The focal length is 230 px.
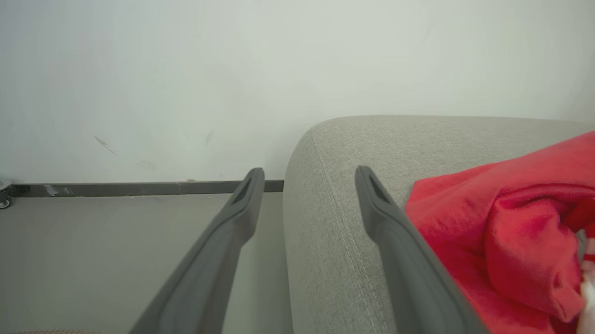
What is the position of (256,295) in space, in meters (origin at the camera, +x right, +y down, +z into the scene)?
(-0.095, 0.253, 0.523)

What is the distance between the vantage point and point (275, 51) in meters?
0.52

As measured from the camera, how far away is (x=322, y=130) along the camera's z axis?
0.39m

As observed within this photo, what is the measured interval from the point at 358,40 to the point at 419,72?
0.604 ft

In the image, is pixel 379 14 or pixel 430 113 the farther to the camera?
pixel 430 113

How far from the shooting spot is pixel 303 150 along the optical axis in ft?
1.30

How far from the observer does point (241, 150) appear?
26.72 inches

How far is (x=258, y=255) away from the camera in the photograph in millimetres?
601

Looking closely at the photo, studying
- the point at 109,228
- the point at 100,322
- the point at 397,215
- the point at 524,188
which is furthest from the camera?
the point at 109,228

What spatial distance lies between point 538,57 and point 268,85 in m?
0.69

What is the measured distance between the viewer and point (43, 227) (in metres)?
0.61

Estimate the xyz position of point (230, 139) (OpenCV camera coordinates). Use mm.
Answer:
(-191, -127, 653)

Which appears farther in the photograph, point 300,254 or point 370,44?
point 370,44

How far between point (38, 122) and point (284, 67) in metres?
0.65

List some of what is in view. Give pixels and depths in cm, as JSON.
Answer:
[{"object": "dark skirting board", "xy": [139, 188], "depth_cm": 71.6}, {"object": "garment", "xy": [511, 223], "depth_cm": 10.6}]

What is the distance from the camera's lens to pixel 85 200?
692 mm

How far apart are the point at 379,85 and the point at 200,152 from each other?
1.715ft

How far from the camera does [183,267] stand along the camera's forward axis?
65 millimetres
